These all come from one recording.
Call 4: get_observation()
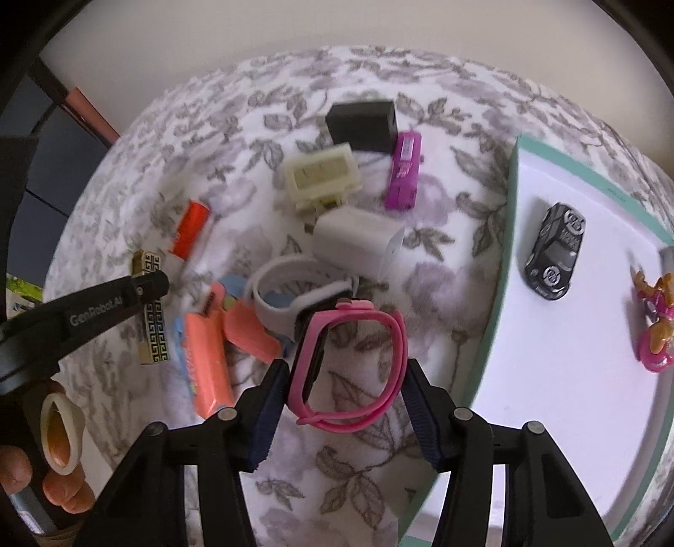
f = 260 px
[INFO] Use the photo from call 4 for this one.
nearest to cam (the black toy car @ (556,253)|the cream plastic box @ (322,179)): the black toy car
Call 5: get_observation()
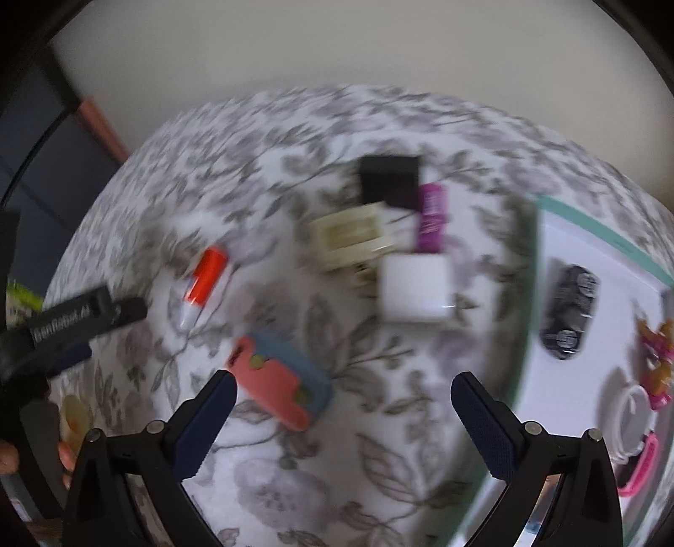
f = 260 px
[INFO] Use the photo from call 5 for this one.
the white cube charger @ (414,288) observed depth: 0.149 m
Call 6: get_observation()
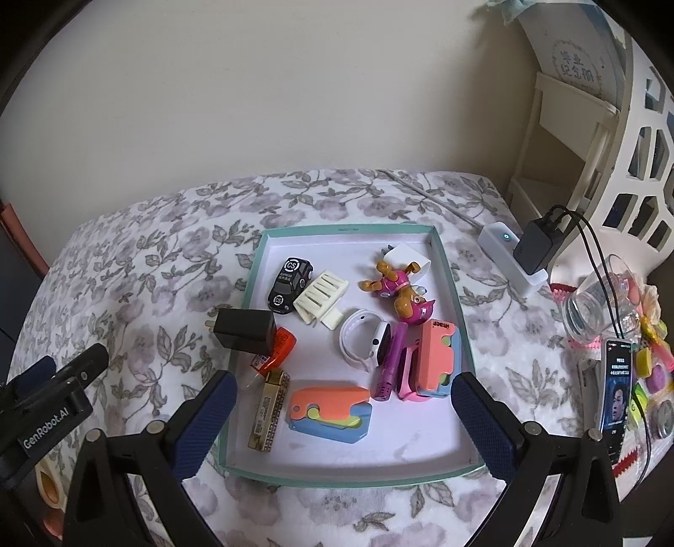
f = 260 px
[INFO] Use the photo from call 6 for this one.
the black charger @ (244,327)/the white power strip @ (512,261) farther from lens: the white power strip
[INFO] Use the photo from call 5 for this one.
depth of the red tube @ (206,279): 0.194 m
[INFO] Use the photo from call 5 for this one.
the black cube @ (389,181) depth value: 0.179 m
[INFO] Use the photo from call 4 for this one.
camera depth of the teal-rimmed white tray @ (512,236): 0.124 m
